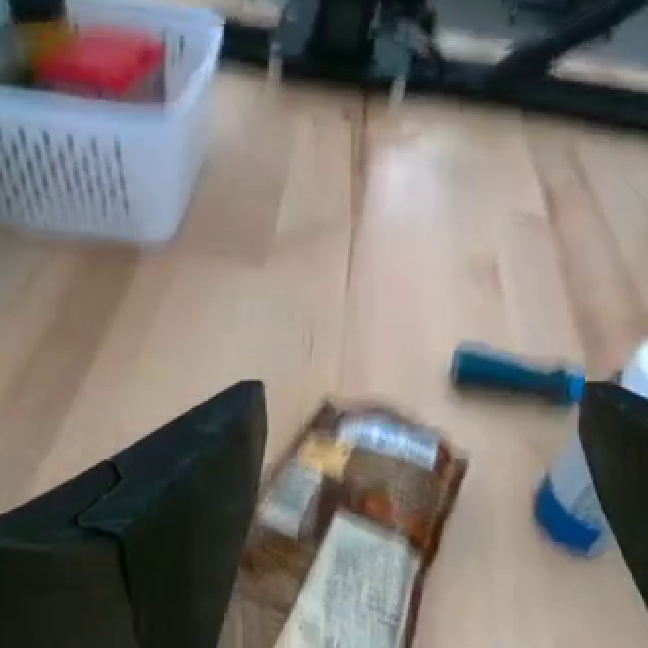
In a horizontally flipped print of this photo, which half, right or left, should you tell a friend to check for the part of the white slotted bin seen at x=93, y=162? right
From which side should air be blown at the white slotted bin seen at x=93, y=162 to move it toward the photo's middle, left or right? left
